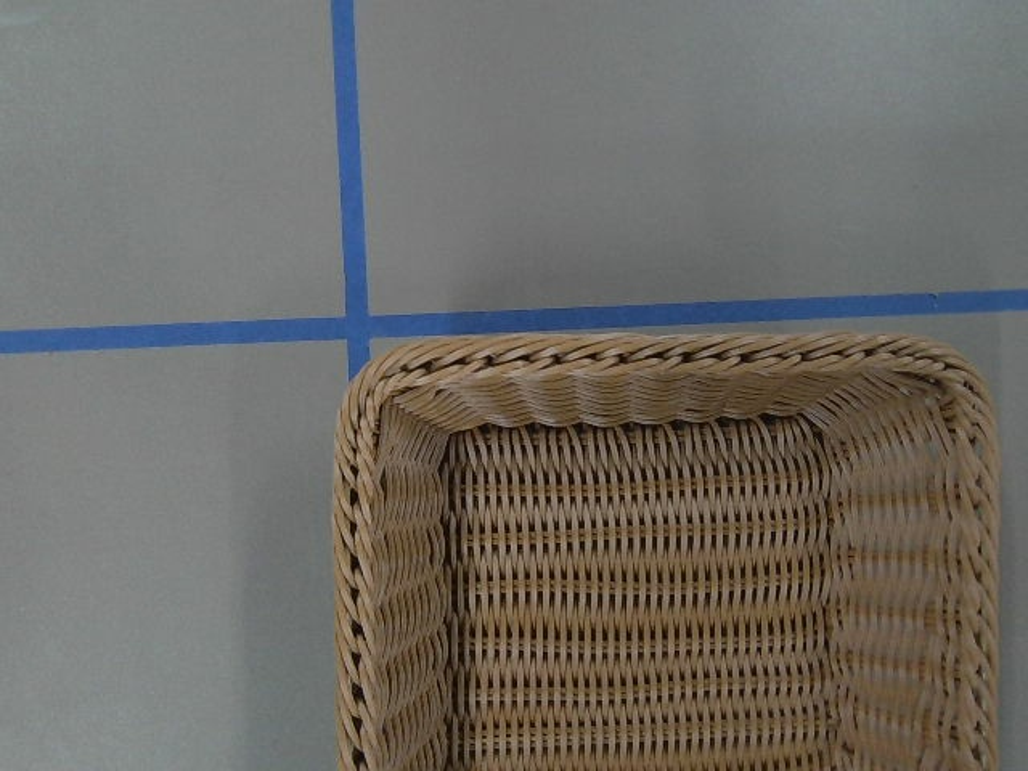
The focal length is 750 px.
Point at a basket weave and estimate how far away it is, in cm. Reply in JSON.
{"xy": [627, 550], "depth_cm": 32.4}
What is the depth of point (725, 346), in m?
0.27
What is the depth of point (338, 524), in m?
0.27
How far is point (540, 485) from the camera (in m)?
0.33
